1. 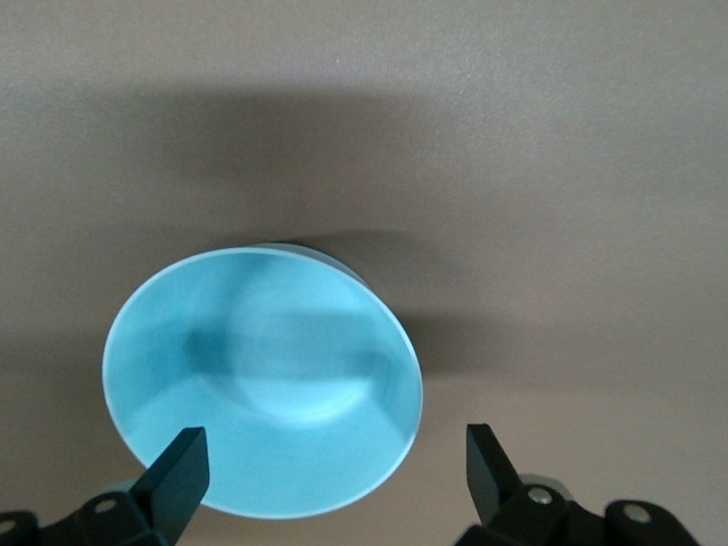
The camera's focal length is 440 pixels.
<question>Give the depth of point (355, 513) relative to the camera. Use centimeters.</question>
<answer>24.2</answer>
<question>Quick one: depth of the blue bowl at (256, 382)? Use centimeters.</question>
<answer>21.1</answer>
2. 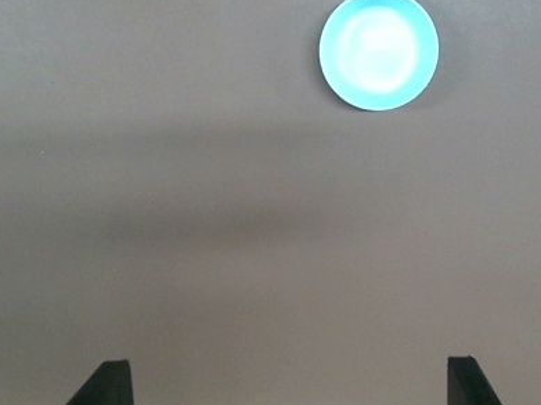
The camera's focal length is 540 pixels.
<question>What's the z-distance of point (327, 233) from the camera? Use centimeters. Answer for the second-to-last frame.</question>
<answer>18.9</answer>
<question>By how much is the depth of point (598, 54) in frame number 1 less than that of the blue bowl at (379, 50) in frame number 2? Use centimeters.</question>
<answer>39.2</answer>
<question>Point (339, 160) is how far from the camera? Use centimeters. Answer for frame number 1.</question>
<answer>17.9</answer>
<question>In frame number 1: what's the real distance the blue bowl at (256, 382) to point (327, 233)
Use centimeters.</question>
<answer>8.2</answer>
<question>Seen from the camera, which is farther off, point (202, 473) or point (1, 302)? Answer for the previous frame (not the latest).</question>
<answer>point (1, 302)</answer>
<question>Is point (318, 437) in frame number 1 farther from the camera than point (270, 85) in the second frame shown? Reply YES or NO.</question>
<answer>NO</answer>
